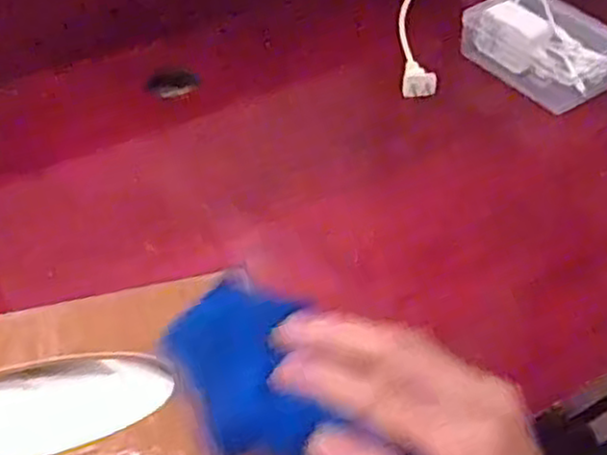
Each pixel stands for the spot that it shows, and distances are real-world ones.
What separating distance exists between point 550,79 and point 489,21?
0.09 meters

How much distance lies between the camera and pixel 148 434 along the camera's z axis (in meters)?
0.35

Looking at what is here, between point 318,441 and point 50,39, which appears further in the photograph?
point 50,39

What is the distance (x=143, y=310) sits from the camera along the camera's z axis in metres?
0.40

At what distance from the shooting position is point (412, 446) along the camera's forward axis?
284 millimetres

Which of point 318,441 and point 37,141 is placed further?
point 37,141

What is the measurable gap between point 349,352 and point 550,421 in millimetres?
444

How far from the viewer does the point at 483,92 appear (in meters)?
0.67

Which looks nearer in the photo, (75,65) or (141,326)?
(141,326)

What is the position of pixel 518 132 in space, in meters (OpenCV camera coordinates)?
(0.203, -0.090, 0.678)

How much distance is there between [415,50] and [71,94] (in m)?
0.32

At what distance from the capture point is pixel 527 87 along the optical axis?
654 mm

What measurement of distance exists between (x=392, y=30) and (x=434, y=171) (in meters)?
0.14

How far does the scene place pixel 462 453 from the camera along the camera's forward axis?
0.921ft

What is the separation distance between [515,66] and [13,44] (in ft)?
1.46

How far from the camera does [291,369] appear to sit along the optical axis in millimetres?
304

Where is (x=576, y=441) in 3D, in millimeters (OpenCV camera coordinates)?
(255, 199, 668)

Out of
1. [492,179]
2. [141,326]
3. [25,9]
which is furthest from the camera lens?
[492,179]

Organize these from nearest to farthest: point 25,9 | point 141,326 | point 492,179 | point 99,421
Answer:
point 99,421 < point 141,326 < point 25,9 < point 492,179

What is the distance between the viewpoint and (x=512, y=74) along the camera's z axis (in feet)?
2.16

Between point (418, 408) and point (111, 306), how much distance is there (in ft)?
0.63

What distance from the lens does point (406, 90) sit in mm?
652

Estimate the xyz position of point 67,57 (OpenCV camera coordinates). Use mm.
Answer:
(-207, -149, 639)
